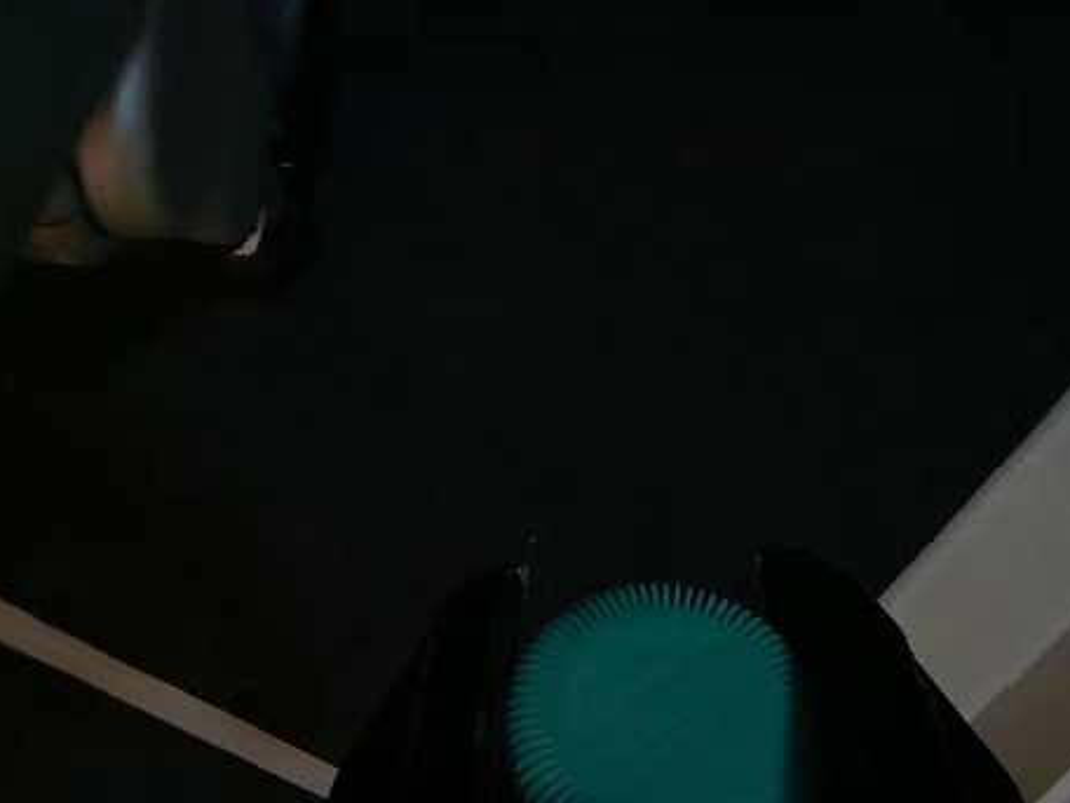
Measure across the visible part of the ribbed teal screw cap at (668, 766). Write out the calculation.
True size ~ 2.5 cm
Edge pixels: (512, 766), (803, 766)
Size in the image = 803 - 512 = 291 px
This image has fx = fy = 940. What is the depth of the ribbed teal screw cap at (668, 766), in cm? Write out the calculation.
Depth = focal length * true size / size in the image = 940 * 2.5 / 291 = 8.1 cm
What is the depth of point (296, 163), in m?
0.52
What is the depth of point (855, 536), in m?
0.62
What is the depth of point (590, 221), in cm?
54.5
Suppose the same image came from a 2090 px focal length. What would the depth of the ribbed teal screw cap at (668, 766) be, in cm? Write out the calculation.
Depth = focal length * true size / size in the image = 2090 * 2.5 / 291 = 18.0 cm
